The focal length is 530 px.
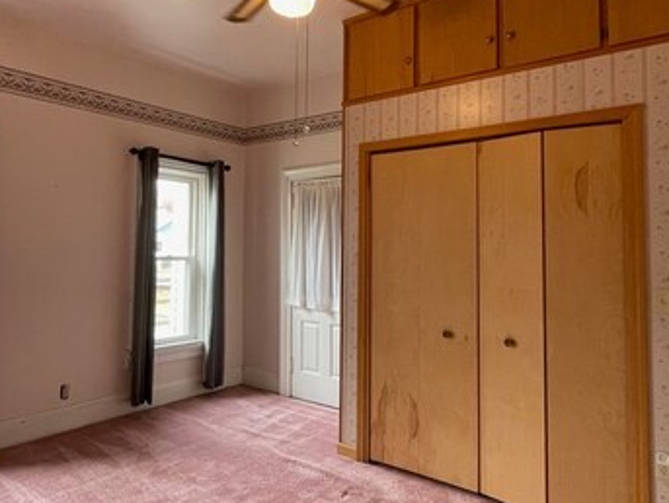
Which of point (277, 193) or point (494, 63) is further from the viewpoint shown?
point (277, 193)

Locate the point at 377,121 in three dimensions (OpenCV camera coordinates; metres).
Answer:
(0.27, -0.83, 3.34)

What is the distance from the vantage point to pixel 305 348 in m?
4.82

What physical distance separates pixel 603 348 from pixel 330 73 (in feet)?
10.3

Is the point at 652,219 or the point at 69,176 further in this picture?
the point at 69,176

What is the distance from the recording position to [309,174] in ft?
15.7

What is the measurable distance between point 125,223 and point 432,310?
8.27 ft

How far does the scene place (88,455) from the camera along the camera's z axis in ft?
11.2

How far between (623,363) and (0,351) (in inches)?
144

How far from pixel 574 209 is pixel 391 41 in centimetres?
152

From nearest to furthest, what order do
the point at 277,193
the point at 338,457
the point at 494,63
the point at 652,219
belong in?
the point at 652,219 → the point at 494,63 → the point at 338,457 → the point at 277,193

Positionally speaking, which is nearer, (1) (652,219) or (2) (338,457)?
(1) (652,219)

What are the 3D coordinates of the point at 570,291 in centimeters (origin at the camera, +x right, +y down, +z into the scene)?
(115, 19, 264)

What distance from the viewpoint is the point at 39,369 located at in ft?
12.2

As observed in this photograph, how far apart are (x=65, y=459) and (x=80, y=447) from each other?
19 cm

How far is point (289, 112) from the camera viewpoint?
490 centimetres

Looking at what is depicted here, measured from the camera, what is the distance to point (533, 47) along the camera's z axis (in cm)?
275

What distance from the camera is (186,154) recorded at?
4.64m

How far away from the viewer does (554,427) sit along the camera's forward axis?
2.71 m

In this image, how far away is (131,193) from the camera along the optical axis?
4.20 m

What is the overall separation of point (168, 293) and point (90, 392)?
104 cm

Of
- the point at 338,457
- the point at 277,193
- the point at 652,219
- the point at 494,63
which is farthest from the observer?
the point at 277,193

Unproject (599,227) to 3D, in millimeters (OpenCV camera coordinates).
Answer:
(1256, -123, 2555)
